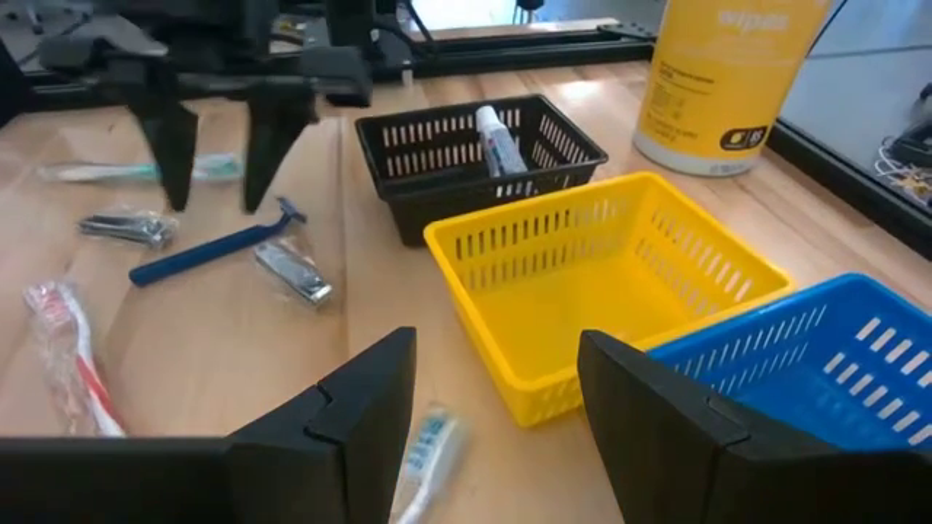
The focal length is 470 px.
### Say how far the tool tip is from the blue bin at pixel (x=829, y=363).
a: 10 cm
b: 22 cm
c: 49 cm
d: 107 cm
b

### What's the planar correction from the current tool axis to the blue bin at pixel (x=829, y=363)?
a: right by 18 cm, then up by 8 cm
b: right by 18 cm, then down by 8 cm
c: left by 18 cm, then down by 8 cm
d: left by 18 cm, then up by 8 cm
b

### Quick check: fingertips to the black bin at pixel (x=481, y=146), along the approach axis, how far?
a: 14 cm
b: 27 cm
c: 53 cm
b

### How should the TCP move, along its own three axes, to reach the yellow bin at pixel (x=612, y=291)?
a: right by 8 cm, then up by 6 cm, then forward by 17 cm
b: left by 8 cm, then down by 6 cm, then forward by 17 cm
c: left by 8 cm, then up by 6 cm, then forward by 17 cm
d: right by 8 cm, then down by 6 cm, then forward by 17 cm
d

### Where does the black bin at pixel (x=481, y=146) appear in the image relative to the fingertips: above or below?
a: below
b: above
b

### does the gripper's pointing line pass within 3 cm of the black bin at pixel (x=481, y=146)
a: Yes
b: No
a

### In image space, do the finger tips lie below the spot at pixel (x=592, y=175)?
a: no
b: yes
b

